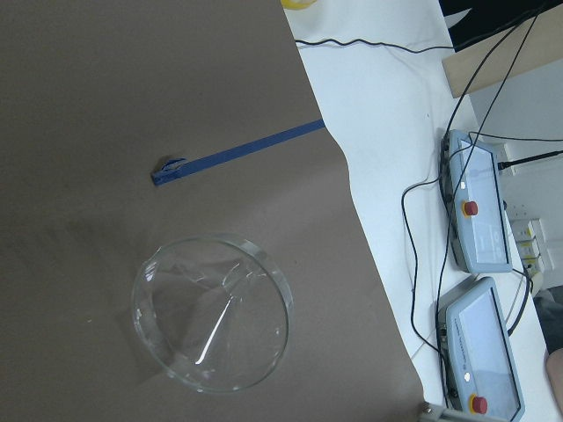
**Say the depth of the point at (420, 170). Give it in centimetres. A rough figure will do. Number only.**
78

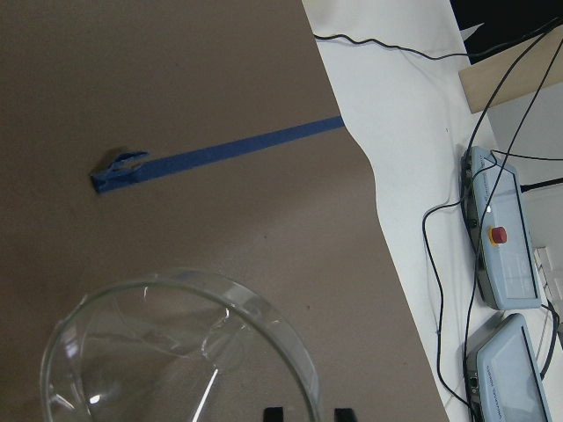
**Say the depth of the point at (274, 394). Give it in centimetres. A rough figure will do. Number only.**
25

